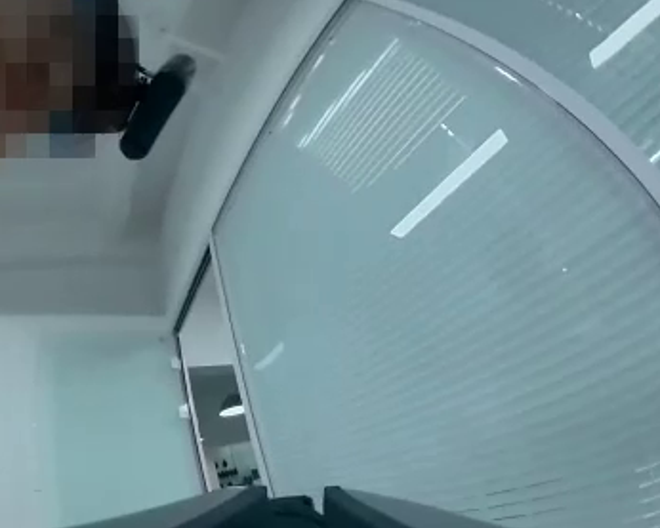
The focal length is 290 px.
the spot at pixel (218, 286) depth	1.2m.
the spot at pixel (210, 361) vs the spot at pixel (519, 162) closest	The spot at pixel (519, 162).
sensor-to-spot at pixel (81, 250) distance	2.0m.
farther item, the spot at pixel (165, 376) vs the spot at pixel (512, 210)	The spot at pixel (165, 376).
the spot at pixel (79, 326) camera distance	1.5m.
direct distance the spot at pixel (81, 250)–the spot at pixel (210, 361)	1.5m.
